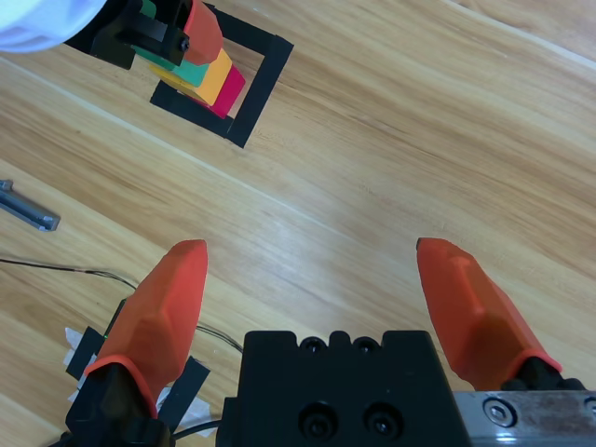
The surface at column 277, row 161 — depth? Maybe 331 mm.
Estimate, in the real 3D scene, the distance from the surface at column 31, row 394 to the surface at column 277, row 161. Approximately 353 mm.
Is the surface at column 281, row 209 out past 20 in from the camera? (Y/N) N.
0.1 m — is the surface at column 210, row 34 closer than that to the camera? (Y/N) N.
